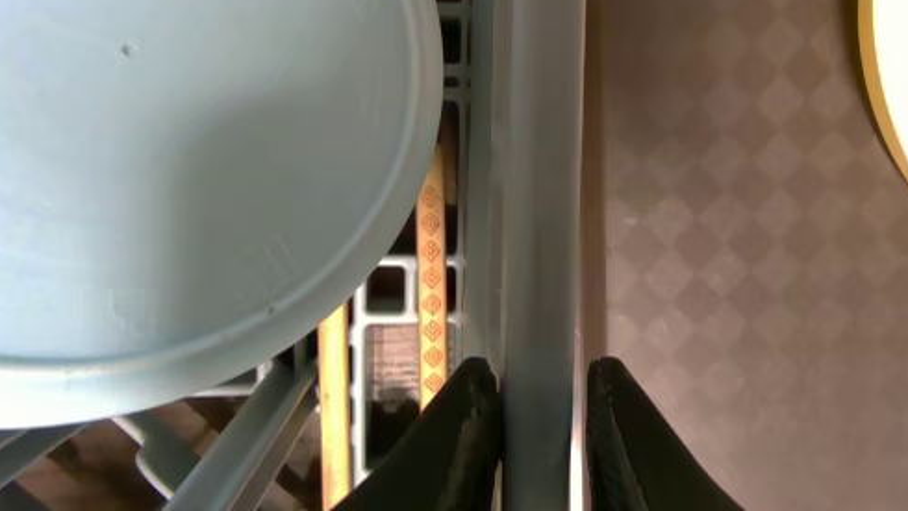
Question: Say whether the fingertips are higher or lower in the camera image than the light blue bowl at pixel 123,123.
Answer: lower

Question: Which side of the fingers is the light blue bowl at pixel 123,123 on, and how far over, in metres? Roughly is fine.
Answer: 0.05 left

